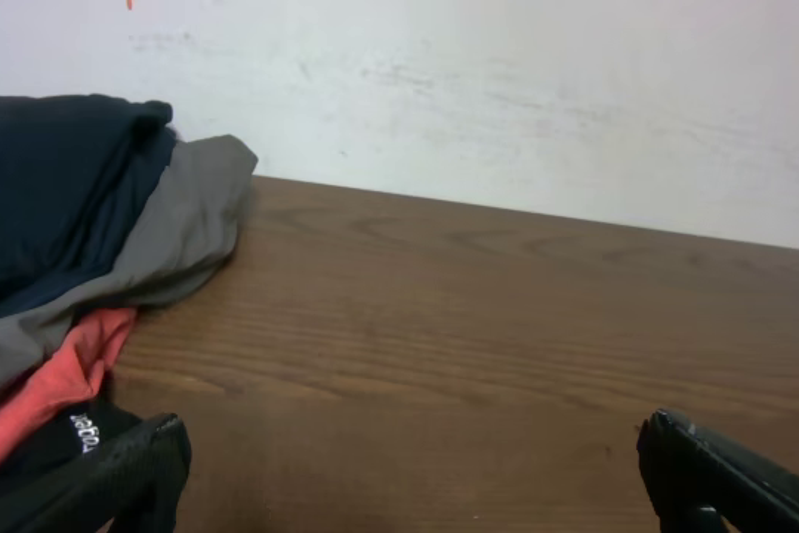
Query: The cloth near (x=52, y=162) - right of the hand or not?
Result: no
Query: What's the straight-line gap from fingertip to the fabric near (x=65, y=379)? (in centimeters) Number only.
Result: 23.1
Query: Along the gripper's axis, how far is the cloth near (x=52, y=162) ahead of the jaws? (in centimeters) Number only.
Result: 29.0
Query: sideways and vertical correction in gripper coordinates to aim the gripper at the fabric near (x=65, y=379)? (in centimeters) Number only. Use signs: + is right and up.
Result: [-17.8, -8.5]
